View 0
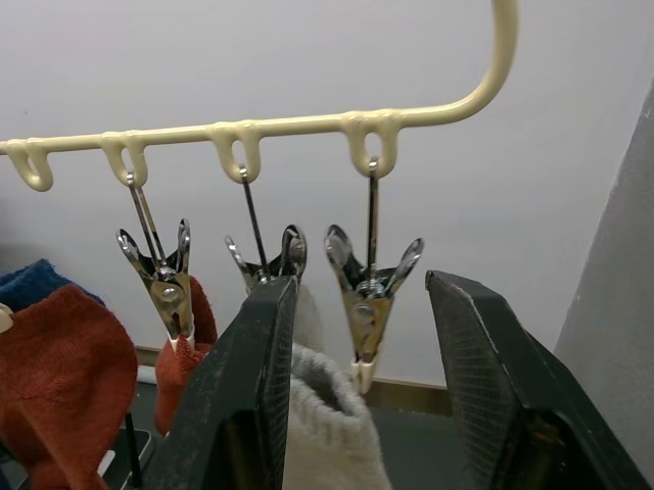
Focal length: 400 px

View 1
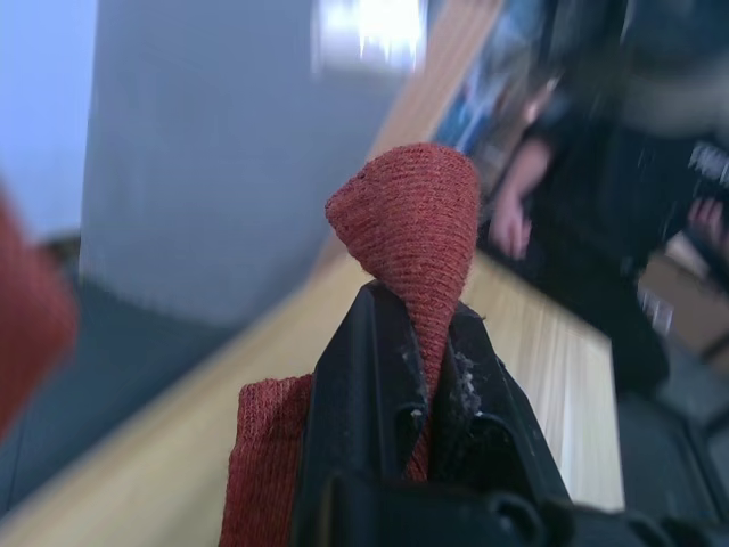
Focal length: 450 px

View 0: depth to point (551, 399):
61 millimetres
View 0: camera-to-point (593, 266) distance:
748 millimetres
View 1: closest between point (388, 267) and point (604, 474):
Point (388, 267)
